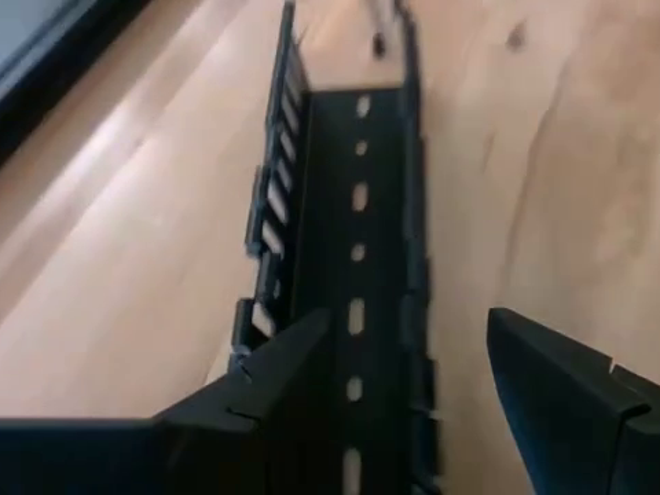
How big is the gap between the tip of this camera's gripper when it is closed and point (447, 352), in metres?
0.047

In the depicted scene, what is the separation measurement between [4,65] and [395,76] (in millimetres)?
195

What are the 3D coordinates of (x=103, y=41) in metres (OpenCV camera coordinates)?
(-0.124, -0.113, 0.259)

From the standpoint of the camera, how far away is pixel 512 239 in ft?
0.531

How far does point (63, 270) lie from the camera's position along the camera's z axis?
0.195m

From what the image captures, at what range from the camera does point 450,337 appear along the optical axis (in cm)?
15.0

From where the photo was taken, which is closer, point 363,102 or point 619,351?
point 619,351

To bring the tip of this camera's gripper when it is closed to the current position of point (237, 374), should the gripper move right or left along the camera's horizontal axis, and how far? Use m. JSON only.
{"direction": "left", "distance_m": 0.036}

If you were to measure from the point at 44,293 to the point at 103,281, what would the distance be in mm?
25

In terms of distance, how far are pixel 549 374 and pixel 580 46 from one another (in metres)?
0.189

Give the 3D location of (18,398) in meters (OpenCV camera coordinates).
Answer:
(-0.112, 0.055, 0.172)

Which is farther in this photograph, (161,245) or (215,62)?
(215,62)

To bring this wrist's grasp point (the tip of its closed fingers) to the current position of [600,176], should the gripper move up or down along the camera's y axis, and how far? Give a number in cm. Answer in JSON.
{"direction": "up", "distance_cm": 4.8}

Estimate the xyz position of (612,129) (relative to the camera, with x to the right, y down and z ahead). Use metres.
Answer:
(0.118, -0.049, 0.174)

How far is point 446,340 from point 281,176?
0.271ft

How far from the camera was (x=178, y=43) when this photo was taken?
25.0 centimetres

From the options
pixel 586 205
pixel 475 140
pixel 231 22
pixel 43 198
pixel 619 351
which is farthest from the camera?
pixel 231 22

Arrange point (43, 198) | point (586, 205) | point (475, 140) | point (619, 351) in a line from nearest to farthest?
point (619, 351) → point (586, 205) → point (475, 140) → point (43, 198)

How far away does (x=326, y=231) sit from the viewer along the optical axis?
178 mm

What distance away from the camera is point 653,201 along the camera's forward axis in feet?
0.515

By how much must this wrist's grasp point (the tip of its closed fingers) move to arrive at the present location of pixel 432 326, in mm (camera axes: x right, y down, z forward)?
(15, 8, 46)

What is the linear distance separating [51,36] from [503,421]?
0.280m

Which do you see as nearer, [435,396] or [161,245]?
[435,396]

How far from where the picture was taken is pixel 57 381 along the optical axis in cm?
17.2

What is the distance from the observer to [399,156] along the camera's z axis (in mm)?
188

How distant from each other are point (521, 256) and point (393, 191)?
0.056 m

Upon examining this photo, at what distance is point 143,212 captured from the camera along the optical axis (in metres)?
0.201
